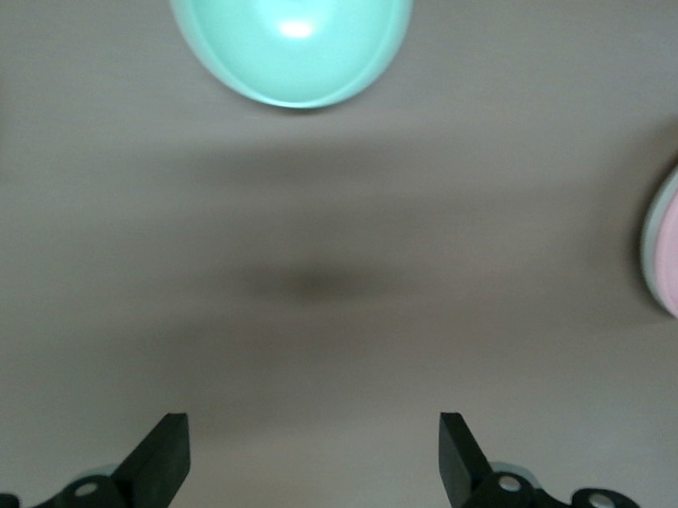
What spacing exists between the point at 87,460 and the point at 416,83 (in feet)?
1.500

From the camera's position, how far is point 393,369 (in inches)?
16.25

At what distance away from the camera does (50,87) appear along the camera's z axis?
30.3 cm

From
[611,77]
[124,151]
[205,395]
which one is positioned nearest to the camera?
[124,151]

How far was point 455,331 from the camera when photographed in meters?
0.406

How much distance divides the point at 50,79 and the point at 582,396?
565 mm

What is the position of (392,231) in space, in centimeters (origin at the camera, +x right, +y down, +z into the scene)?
(4.6, -1.9, 36.7)

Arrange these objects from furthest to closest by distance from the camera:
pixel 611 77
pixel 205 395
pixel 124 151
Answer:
pixel 205 395 → pixel 611 77 → pixel 124 151

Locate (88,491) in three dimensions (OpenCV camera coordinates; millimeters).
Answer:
(-61, 58, 102)

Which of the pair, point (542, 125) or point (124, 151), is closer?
point (124, 151)

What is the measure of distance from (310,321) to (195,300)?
0.335ft

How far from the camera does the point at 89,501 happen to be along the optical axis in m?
0.098

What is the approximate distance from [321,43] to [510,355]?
1.100ft

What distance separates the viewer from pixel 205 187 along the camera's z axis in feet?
1.106

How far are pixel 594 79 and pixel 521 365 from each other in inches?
10.65

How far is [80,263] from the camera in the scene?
0.345 metres

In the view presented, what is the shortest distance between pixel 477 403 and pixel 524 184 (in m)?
0.229

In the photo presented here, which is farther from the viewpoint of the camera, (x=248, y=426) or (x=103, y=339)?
(x=248, y=426)

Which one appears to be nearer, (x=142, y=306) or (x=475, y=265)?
(x=142, y=306)

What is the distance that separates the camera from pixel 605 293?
0.412 m

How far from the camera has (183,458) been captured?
145 millimetres

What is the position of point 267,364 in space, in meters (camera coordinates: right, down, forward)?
(-0.066, 0.103, 0.394)

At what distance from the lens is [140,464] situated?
115 mm
